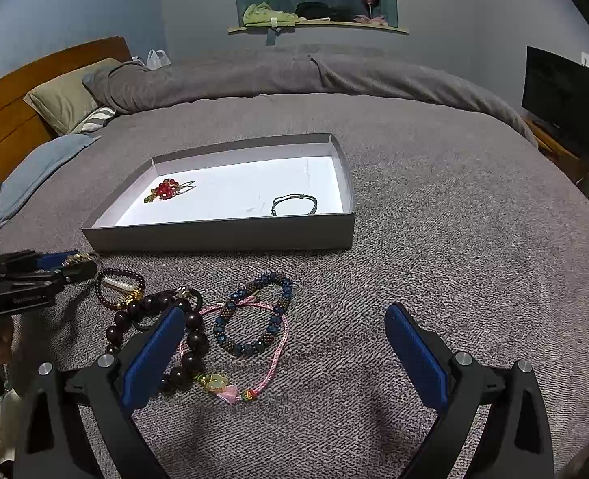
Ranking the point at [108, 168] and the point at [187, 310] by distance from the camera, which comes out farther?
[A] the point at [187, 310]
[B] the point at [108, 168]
[B]

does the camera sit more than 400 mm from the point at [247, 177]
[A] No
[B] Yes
[A]

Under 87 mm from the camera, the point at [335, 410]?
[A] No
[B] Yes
[A]

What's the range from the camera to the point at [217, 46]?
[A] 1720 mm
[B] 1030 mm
[A]

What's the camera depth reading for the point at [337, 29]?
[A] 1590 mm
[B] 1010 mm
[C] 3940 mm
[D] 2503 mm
[A]

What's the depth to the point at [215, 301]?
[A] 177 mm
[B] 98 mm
[A]

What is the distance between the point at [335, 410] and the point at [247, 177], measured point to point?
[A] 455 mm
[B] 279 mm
[B]

